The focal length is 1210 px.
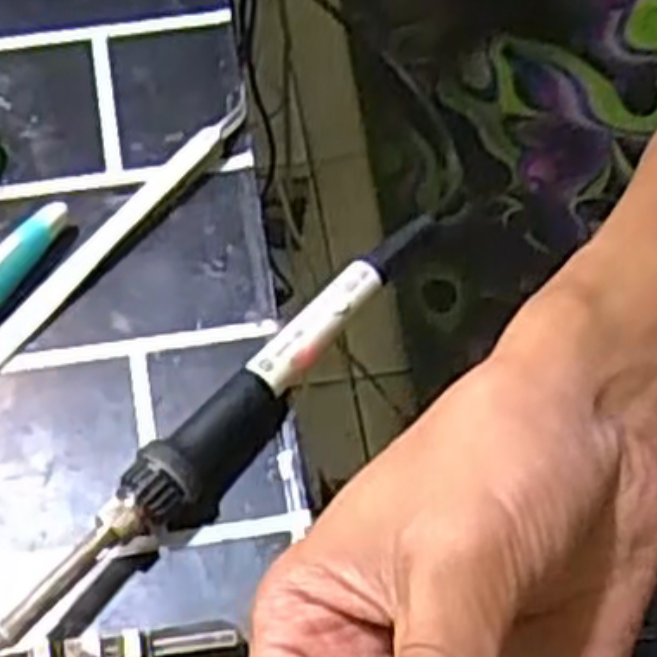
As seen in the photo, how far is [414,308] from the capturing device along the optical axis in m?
1.338

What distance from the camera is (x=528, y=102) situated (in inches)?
58.51

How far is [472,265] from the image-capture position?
136.8cm

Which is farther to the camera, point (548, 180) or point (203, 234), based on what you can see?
point (548, 180)

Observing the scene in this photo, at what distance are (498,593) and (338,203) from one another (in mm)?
1208

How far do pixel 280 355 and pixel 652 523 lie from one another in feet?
0.476

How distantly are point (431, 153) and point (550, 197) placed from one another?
0.160 m

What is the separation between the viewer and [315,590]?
0.260m

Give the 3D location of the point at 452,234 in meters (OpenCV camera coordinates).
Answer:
(0.138, -0.104, 1.377)

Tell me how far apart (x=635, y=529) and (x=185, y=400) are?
0.551 ft

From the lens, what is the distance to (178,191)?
42.9cm

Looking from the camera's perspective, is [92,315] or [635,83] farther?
[635,83]

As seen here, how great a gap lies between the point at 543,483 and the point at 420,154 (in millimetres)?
1249

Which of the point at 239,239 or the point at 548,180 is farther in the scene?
the point at 548,180

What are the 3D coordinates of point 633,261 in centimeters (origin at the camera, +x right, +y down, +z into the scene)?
(8.0, -1.7, 32.2)

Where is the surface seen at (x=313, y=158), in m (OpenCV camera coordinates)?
(-0.017, -0.190, 1.393)

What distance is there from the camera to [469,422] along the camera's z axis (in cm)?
26.1

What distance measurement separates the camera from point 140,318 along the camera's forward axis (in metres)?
0.406

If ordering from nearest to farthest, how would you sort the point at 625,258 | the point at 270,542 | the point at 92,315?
the point at 625,258 → the point at 270,542 → the point at 92,315

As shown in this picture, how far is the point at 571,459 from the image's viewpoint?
0.256 metres

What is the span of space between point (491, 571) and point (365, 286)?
17.8 cm

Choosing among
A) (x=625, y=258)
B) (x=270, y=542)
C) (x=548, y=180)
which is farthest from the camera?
(x=548, y=180)

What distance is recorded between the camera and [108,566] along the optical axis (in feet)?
1.168
